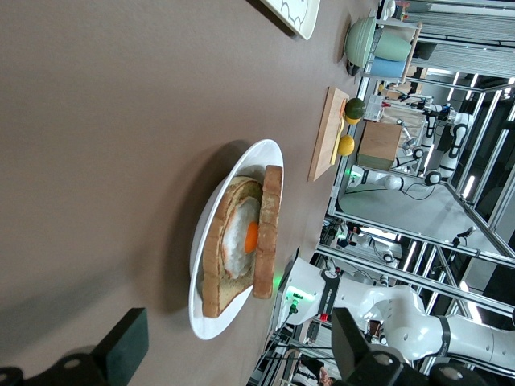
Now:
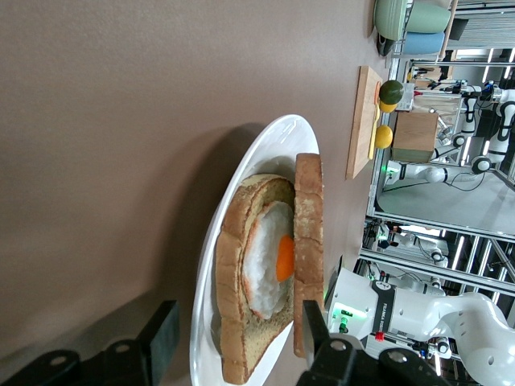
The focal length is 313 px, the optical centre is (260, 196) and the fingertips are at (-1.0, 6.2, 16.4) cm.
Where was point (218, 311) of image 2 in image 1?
[202, 269]
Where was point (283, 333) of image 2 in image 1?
[245, 292]
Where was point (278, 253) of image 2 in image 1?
[247, 233]
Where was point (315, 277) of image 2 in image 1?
[270, 248]
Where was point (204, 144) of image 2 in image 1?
[206, 156]
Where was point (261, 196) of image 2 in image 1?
[239, 192]
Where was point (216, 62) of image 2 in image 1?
[215, 96]
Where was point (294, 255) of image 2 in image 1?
[258, 234]
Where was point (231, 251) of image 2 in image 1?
[216, 228]
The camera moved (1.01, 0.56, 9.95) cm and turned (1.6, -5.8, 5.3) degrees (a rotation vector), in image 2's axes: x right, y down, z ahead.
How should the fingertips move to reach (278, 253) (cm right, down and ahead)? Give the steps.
Same point in image 1: (247, 233)
Lens distortion: small, but the parallax is too slight for a reliable depth
Depth by eye ≈ 22.7 cm
Right of the camera = (x - centre x) · depth / focal length = (278 - 260) · 22.7 / 313 = 1.3 cm
Down from the camera = (y - centre y) · depth / focal length = (253 - 196) · 22.7 / 313 = 4.1 cm
From the fingertips = (right, down, depth) - fingertips = (1.3, 4.1, 22.7) - (-1.0, 6.2, 16.4) = (2.3, -2.1, 6.3) cm
Would the fingertips close on that exact spot? no
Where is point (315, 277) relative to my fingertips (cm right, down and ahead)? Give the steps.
Same point in image 1: (270, 248)
Lens distortion: small
Corrected for the turn = (270, 248) rotated by (-1.6, 5.8, -5.3) degrees = (307, 255)
Shift in y = 255 - 277 = -22 px
Pixels from centre = 255 - 196 = 59 px
Depth = (focal length · move down - pixels from centre · move ahead) / shift = (313 · 0.56 - 59 · 9.95) / (-22) = (175.28 - 587.05) / (-22) = -411.77 / (-22) = 18.7 cm
Right of the camera = (x - centre x) · depth / focal length = (315 - 260) · 18.7 / 313 = 3.3 cm
Down from the camera = (y - centre y) · depth / focal length = (277 - 196) · 18.7 / 313 = 4.8 cm
From the fingertips = (right, down, depth) - fingertips = (3.3, 4.8, 18.7) - (-1.0, 6.2, 16.4) = (4.3, -1.4, 2.3) cm
Would the fingertips close on that exact spot? no
